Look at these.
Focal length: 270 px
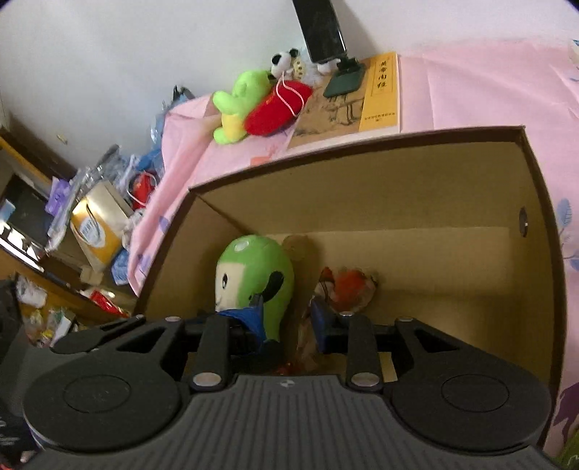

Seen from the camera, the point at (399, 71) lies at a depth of 0.37 metres.
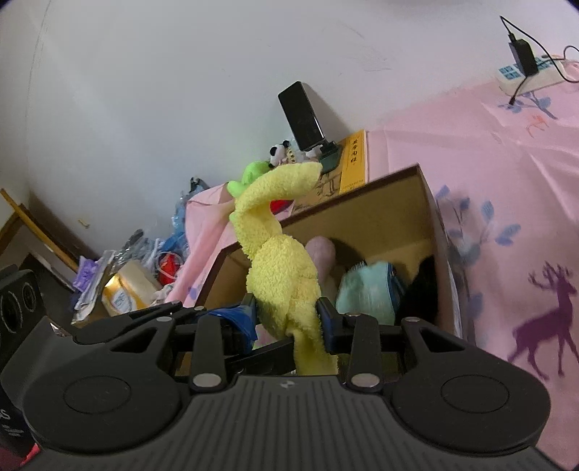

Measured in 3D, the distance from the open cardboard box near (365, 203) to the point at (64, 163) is 1.50 metres.
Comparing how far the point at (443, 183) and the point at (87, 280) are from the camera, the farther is the point at (87, 280).
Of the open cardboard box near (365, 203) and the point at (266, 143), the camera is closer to the open cardboard box near (365, 203).
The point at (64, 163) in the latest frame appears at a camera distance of 1.02 metres.
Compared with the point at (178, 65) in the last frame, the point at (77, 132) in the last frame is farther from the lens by 0.25 metres.
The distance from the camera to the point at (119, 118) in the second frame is 0.76 metres.
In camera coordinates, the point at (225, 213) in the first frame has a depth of 0.32 metres.
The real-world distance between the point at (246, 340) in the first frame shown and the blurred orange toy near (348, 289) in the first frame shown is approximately 0.13 metres.
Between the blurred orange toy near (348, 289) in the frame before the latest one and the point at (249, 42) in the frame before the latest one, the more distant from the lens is the point at (249, 42) in the frame before the latest one.
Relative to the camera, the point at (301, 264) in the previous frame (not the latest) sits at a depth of 0.29 metres.
